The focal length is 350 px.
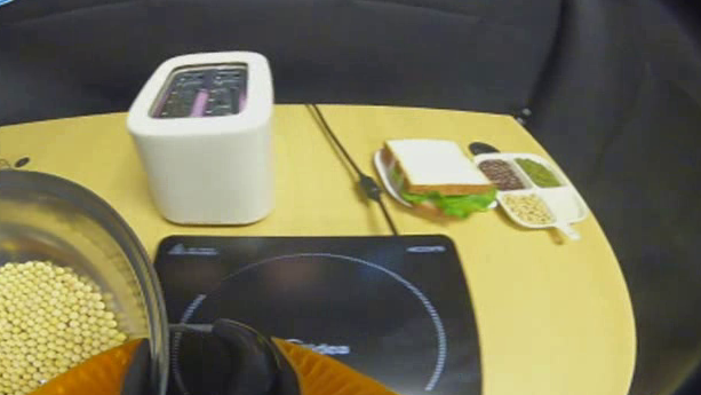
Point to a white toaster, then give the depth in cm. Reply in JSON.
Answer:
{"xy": [202, 135], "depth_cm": 24.3}

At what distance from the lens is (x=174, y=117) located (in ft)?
0.81

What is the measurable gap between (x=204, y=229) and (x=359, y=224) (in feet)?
0.53

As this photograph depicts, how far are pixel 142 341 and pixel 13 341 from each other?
0.11 m

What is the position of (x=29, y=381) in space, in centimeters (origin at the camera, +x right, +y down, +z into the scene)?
(-15.3, 11.2, 9.3)

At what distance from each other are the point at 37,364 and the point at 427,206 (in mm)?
388

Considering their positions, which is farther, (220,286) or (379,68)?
(379,68)

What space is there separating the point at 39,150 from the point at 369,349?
22.39 inches

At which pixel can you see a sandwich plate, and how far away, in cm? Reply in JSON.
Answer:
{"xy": [437, 173], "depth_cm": 38.3}

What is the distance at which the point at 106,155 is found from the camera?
1.286 feet

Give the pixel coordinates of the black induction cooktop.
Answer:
[364,291]

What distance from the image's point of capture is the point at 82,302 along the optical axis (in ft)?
0.47

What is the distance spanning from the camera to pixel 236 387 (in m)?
0.10

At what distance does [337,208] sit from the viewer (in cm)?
38.4

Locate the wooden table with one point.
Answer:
(544,302)

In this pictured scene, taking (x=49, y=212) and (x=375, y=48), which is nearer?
(x=49, y=212)

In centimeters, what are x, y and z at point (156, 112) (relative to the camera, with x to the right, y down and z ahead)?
(-15.4, -8.4, 24.7)

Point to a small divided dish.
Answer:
[528,188]

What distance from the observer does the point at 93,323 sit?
136mm

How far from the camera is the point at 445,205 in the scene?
381 millimetres

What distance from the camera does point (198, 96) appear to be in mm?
281

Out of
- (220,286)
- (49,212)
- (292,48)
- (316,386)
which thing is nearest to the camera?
(316,386)
